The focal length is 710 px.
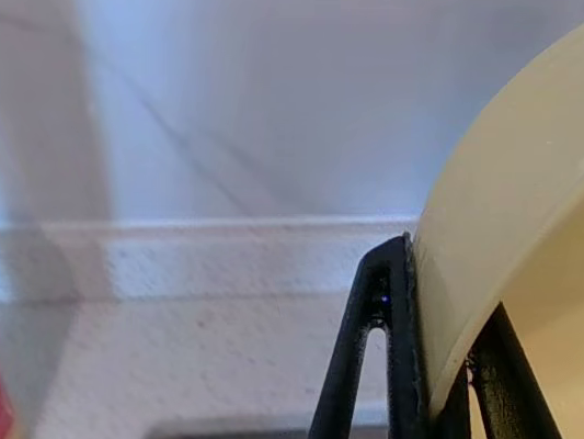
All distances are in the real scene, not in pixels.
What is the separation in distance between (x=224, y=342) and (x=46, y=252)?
0.360 ft

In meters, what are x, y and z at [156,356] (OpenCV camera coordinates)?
(-0.073, 0.075, 0.388)

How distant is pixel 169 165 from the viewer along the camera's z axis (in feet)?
1.274

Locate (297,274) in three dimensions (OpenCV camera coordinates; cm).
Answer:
(0.4, 3.4, 42.3)

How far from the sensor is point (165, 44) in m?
0.357

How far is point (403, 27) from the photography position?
36.0 centimetres

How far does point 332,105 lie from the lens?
0.379 meters

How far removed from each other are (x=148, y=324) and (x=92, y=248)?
2.05 inches

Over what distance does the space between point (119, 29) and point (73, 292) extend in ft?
0.501

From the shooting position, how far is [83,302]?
421mm

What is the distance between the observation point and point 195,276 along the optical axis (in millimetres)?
417

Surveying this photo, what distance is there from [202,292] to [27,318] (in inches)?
3.86

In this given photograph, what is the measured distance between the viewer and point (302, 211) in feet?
1.344

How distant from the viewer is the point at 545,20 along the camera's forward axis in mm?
363

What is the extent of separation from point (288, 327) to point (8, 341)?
15.3 cm

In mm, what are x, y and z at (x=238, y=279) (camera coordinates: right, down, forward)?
(-30, 36, 420)

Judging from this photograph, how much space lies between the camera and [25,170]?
383 mm

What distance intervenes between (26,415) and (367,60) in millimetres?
246
